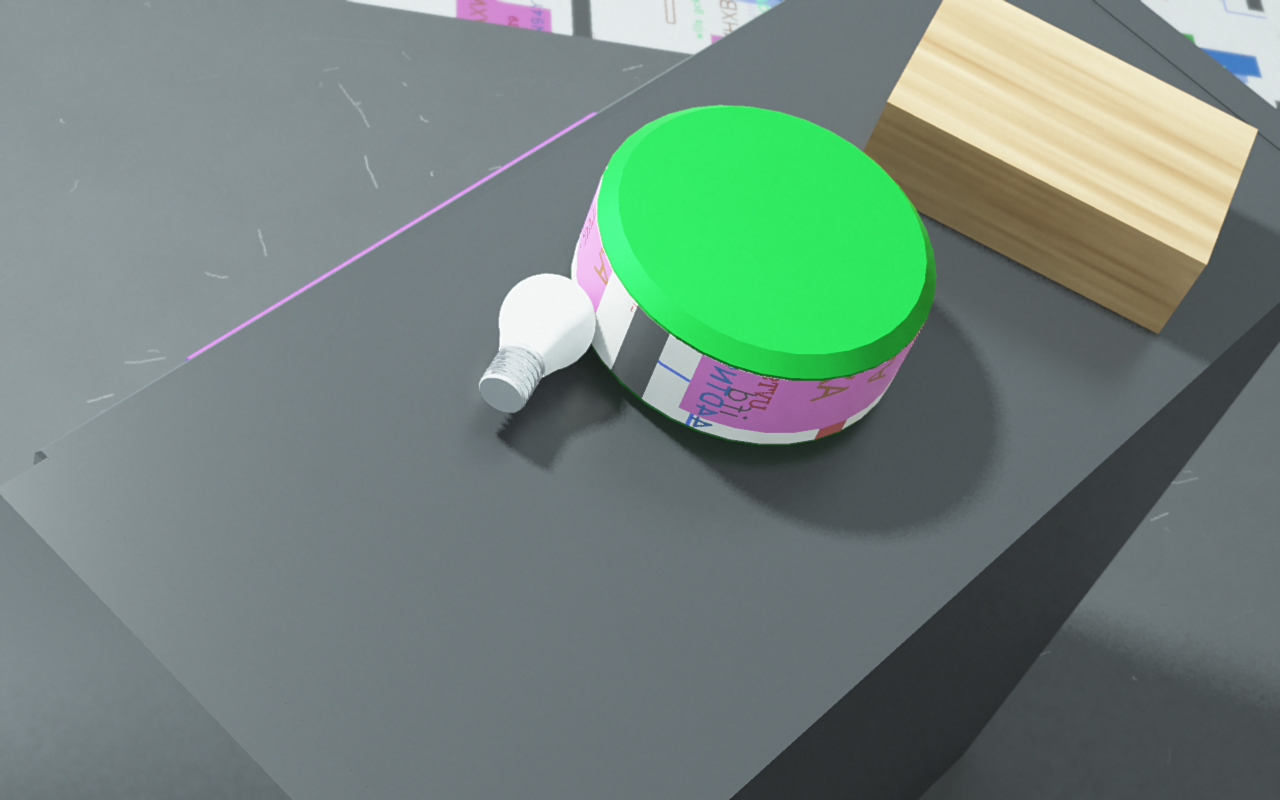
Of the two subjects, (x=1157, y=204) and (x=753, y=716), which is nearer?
(x=753, y=716)

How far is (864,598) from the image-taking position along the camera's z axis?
54.5cm

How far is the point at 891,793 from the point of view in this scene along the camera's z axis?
0.80m

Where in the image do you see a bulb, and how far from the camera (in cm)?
(537, 338), 54.2 cm

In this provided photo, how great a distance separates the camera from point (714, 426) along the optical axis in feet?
1.82

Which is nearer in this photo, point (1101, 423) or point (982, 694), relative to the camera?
point (1101, 423)

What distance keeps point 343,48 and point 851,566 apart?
591mm

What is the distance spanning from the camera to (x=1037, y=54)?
632mm

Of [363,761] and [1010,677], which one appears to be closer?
[363,761]

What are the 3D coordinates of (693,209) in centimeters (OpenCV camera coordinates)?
(1.3, -4.5, 55.6)

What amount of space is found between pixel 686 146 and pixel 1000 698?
370 mm

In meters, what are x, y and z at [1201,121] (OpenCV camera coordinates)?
(0.152, -0.075, 0.633)

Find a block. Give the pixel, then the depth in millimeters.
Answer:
[1061,157], 610 millimeters

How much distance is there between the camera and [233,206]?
3.285 feet

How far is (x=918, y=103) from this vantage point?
60.8 cm

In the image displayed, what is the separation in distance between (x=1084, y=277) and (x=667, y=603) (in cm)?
16.3

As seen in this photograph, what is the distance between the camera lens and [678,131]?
1.873 feet

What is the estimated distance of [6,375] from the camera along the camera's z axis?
3.020ft

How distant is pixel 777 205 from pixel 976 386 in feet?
0.24
